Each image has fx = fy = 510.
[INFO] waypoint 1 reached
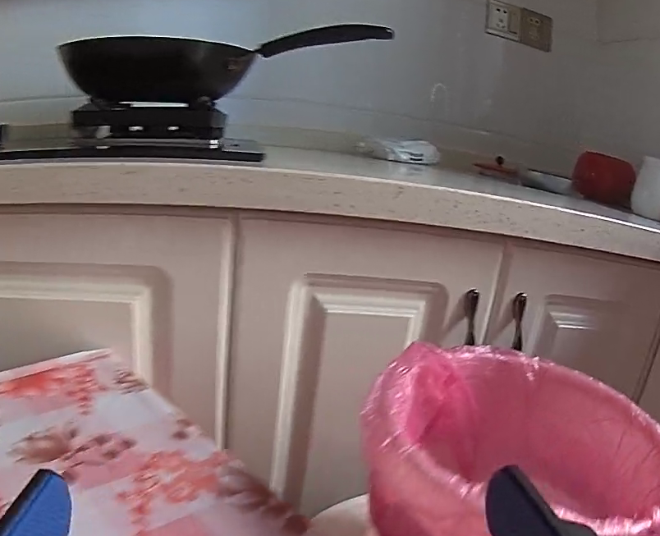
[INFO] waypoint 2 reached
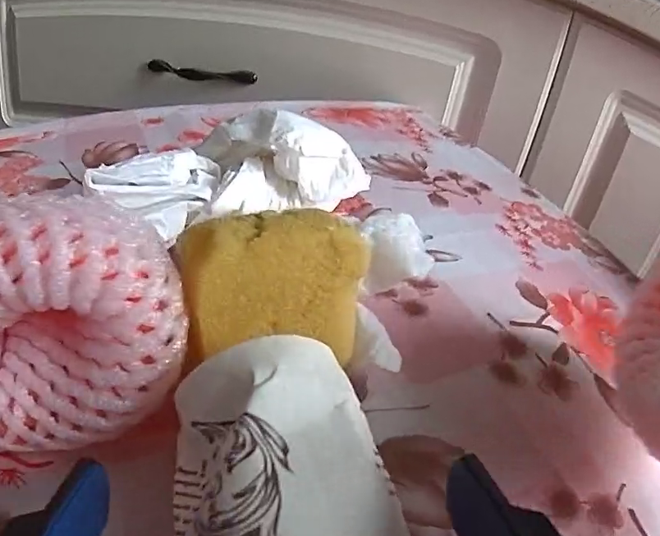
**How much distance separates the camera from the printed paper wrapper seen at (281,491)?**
9.1 cm

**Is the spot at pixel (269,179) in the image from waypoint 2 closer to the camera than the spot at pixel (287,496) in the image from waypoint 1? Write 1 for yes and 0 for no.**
1

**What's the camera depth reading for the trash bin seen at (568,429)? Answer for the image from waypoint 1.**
41.5 cm

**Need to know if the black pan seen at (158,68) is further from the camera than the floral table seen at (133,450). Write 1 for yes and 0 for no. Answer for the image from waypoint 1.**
1

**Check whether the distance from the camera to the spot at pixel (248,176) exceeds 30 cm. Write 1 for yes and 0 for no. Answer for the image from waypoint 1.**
1

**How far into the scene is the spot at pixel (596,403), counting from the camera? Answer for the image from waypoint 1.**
39.7 cm

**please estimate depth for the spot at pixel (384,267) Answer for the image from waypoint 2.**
17.7 cm

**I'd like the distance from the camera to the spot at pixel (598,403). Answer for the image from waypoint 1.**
39.6 cm

